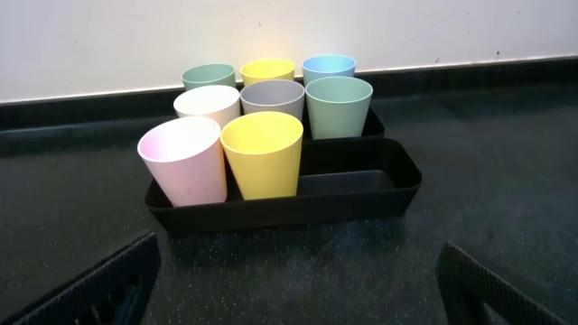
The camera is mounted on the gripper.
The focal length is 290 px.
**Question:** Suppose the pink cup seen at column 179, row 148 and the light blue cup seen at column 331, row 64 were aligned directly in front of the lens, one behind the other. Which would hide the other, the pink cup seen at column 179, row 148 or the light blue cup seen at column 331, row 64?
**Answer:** the pink cup

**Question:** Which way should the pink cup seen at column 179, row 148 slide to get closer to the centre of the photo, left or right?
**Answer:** right

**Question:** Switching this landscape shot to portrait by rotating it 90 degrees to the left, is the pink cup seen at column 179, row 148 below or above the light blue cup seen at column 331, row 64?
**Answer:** below

